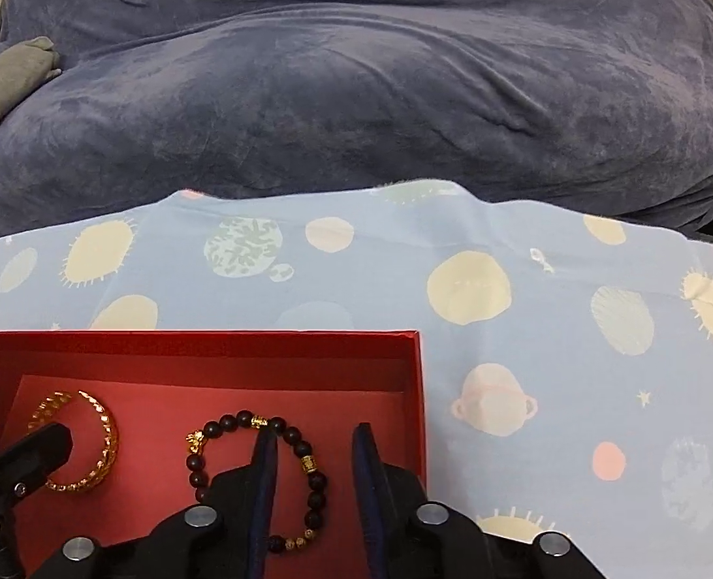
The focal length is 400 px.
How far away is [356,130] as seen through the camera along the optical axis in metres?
0.617

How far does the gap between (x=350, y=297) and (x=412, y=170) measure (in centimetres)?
50.5

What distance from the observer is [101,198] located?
2.222 ft

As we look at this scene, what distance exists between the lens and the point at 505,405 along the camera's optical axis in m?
0.169

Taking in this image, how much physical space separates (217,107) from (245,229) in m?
0.456

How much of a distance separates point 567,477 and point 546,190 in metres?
0.635

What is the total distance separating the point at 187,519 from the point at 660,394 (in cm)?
22.4

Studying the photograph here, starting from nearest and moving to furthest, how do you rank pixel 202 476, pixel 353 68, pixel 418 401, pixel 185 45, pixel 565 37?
pixel 418 401 < pixel 202 476 < pixel 353 68 < pixel 565 37 < pixel 185 45

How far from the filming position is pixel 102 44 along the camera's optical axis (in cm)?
86.2

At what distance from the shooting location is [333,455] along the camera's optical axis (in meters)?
0.160

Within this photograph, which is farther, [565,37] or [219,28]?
[219,28]

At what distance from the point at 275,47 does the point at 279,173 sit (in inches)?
9.17

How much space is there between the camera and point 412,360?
0.146 metres

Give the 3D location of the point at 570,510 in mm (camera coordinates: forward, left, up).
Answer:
(138, -96, -91)

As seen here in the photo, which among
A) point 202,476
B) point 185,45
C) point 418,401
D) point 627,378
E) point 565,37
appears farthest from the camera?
point 185,45

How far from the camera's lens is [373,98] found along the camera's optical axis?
1.914 feet

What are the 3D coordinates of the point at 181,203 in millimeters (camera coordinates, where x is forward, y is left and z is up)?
(276, 127, 67)

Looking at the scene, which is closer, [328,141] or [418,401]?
[418,401]

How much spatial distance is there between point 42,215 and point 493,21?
1.047 m

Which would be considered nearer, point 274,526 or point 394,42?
point 274,526

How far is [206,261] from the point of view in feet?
0.780

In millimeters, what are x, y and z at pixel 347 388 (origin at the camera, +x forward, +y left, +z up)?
(176, 4, -44)

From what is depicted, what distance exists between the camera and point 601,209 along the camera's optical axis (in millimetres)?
690
